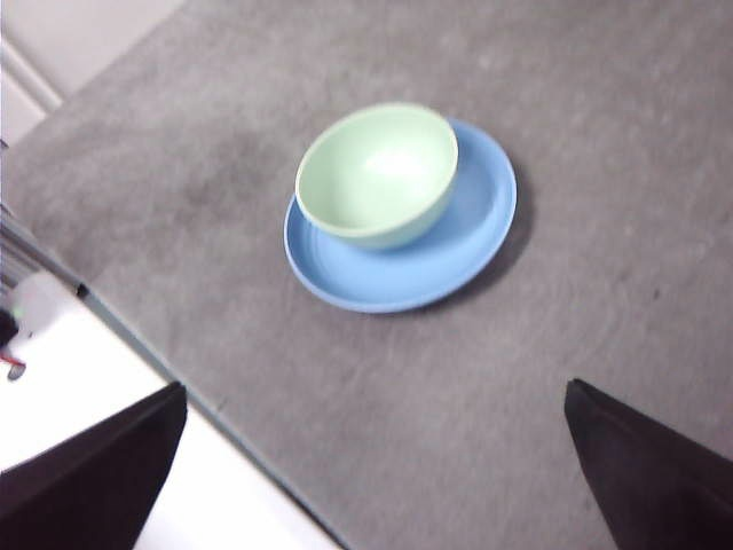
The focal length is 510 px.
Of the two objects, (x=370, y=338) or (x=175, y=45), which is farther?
(x=175, y=45)

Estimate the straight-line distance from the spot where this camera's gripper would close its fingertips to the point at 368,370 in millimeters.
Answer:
266

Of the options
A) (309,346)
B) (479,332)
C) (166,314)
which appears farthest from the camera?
(166,314)

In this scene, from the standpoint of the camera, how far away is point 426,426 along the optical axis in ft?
1.16

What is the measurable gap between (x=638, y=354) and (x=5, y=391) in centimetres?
52.2

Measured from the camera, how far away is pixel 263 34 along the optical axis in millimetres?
676

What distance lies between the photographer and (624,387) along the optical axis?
33.2 centimetres

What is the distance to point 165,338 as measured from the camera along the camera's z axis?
454 millimetres

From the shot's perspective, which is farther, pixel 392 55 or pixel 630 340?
pixel 392 55

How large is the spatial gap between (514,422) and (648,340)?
0.342 feet

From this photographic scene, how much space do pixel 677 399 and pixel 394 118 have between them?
298 mm

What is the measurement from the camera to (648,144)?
1.396ft

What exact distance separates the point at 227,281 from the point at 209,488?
0.18 metres

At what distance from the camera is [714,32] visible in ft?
1.54

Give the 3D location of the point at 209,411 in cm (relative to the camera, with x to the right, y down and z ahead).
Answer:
(-13.1, 10.9, 40.8)

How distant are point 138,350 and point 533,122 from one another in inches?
16.09

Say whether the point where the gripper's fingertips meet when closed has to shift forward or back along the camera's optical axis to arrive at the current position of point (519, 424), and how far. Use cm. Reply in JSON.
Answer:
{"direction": "forward", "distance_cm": 21.4}

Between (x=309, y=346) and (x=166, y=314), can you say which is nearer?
(x=309, y=346)

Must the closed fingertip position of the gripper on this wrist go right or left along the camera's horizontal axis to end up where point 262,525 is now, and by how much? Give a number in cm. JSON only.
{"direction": "left", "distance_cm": 7.6}

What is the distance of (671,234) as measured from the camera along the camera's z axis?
1.244ft

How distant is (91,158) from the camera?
631 millimetres

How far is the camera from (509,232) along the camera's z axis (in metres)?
0.42

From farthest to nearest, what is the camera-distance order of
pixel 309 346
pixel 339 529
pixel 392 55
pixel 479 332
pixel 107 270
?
1. pixel 392 55
2. pixel 107 270
3. pixel 309 346
4. pixel 479 332
5. pixel 339 529

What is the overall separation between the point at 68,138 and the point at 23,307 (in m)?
0.26

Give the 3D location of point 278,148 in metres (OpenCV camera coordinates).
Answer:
(-0.103, -0.133, 0.551)

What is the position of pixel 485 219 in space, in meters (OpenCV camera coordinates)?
(0.090, -0.045, 0.425)

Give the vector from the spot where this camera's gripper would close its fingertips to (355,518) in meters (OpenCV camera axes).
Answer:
(-0.014, 0.129, 0.212)
